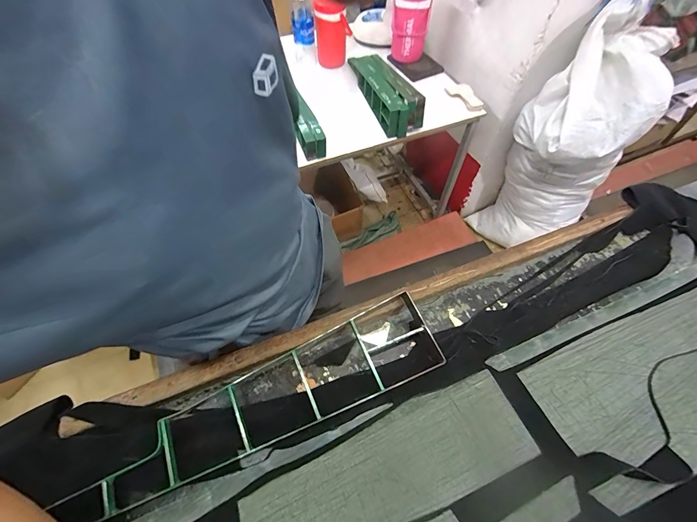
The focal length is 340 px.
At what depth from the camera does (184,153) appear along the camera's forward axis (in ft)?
0.686

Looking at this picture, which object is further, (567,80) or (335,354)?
(567,80)

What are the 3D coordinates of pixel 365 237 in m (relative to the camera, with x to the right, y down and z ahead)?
(0.086, -0.123, 1.729)

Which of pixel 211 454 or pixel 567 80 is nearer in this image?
pixel 211 454

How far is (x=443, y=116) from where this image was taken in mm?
1320

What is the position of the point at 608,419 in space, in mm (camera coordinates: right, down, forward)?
(327, 199, 421)

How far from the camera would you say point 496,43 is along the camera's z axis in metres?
1.259

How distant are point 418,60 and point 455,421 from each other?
1423mm

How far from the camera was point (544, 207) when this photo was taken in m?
1.525

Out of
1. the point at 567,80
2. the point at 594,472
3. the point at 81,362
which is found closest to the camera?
the point at 594,472

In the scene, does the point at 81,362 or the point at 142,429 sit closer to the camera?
the point at 142,429

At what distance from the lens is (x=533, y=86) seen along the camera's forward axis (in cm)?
126.9

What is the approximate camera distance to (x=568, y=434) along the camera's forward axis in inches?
16.14

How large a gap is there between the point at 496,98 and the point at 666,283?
1.065 m

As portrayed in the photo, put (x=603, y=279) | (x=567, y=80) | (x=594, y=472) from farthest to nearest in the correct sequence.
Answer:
1. (x=567, y=80)
2. (x=603, y=279)
3. (x=594, y=472)

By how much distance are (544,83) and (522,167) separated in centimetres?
34.3

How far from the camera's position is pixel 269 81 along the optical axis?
0.252 metres

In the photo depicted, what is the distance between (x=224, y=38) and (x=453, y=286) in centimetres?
44.3

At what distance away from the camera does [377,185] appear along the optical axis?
1760 millimetres

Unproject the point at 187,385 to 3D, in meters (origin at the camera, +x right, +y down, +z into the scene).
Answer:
(-0.212, 0.164, 0.441)

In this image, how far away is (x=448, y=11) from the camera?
1.332 meters

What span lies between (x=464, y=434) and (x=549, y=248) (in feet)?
1.126

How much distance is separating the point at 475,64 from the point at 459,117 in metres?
0.266
